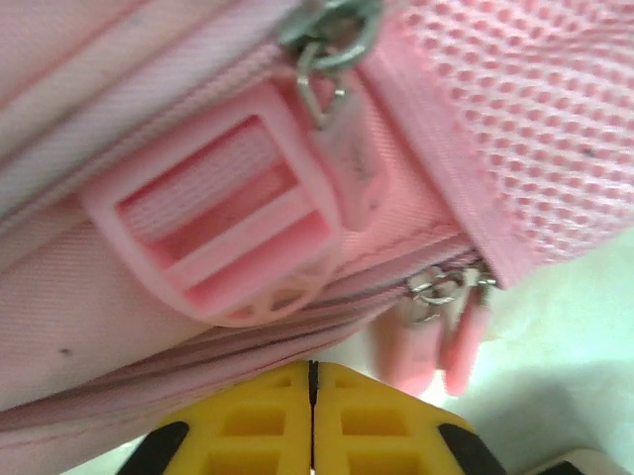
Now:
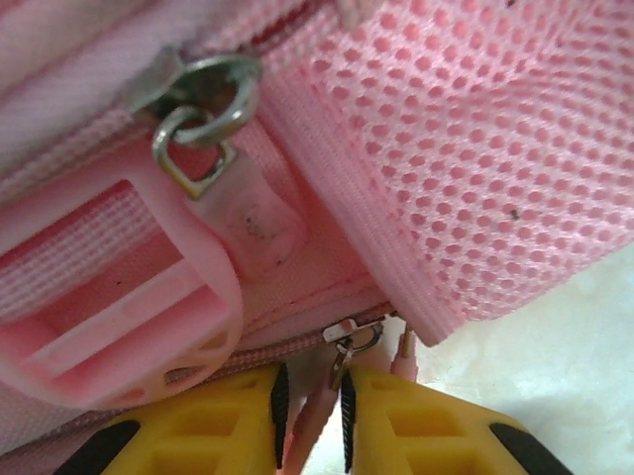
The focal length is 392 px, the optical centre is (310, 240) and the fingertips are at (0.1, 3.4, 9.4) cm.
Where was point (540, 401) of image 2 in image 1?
[601, 365]
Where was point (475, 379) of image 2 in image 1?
[537, 339]
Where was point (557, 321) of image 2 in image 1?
[618, 283]
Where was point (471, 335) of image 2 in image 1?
[534, 292]
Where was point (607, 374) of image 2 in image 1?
out of view
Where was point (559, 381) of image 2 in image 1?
[621, 345]
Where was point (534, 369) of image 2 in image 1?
[596, 332]
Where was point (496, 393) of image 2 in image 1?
[557, 354]
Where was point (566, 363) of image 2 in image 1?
[627, 327]
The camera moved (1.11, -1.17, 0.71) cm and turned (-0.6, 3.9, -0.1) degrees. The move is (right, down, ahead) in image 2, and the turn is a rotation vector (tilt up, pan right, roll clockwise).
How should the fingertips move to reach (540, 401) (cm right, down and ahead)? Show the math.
In image 1: (601, 365)
Lens distortion: small
With the camera's turn undone = (601, 365) rotated by (0.6, -3.9, 0.1) degrees = (561, 355)
Shift in y = 355 - 401 = -46 px
Pixels from centre = 355 - 240 = 115 px
Depth = (focal length · move down - pixels from centre · move ahead) / shift = (392 · (-1.17) - 115 · 0.71) / (-46) = (-458.64 - 81.65) / (-46) = -540.29 / (-46) = 11.7 cm
Right of the camera = (x - centre x) · depth / focal length = (540 - 310) · 11.7 / 392 = 6.9 cm
Down from the camera = (y - centre y) · depth / focal length = (401 - 240) · 11.7 / 392 = 4.8 cm
Offset = (right, down, depth) - fingertips = (6.9, 4.8, 11.7) - (0.1, 3.4, 9.4) = (6.8, 1.4, 2.3) cm
If I closed now, would that point be between the fingertips? no
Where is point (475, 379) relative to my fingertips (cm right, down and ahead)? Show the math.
In image 1: (537, 339)
Lens distortion: small
With the camera's turn undone = (537, 339) rotated by (0.6, -3.9, 0.1) degrees = (502, 332)
Shift in y = 332 - 379 = -47 px
Pixels from centre = 332 - 240 = 92 px
Depth = (focal length · move down - pixels from centre · move ahead) / shift = (392 · (-1.17) - 92 · 0.71) / (-47) = (-458.64 - 65.32) / (-47) = -523.96 / (-47) = 11.1 cm
Right of the camera = (x - centre x) · depth / focal length = (475 - 310) · 11.1 / 392 = 4.7 cm
Down from the camera = (y - centre y) · depth / focal length = (379 - 240) · 11.1 / 392 = 3.9 cm
Offset = (right, down, depth) - fingertips = (4.7, 3.9, 11.1) - (0.1, 3.4, 9.4) = (4.6, 0.5, 1.7) cm
If I closed now, would that point be between the fingertips? maybe
